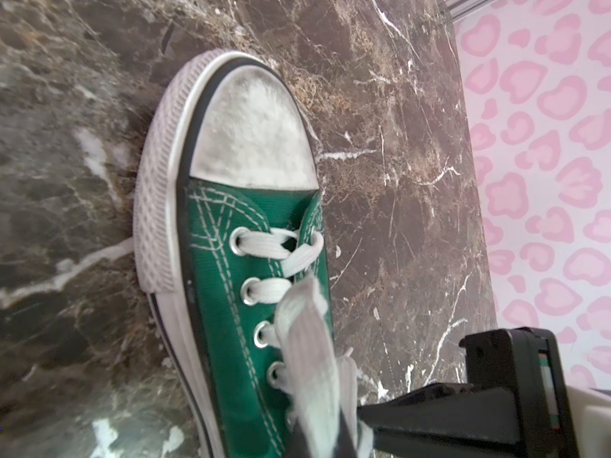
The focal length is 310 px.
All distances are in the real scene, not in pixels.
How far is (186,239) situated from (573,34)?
2.475 feet

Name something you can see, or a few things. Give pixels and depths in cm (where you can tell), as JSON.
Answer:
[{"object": "shoe", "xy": [223, 295], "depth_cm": 10.7}, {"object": "flat white lace", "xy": [303, 337]}]

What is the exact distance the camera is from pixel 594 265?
563mm

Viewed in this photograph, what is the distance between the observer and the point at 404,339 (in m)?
0.29

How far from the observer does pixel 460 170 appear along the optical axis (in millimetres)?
518

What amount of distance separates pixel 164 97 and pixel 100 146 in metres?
0.03

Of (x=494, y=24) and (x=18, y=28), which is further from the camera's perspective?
(x=494, y=24)

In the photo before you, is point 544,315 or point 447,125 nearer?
point 447,125

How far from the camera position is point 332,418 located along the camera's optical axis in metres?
0.08

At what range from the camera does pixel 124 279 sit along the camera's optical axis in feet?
0.39

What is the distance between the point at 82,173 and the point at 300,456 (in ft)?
0.36

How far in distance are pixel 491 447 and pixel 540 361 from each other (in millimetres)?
44

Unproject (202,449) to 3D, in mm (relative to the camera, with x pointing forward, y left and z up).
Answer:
(128, 43, -86)

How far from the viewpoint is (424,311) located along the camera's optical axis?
0.33 metres

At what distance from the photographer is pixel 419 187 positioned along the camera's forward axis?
0.36 meters

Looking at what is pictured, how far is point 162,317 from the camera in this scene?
4.47 inches

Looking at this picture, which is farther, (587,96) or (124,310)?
(587,96)

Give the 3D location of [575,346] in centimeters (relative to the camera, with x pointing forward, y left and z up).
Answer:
(59.6, -54.5, -22.2)
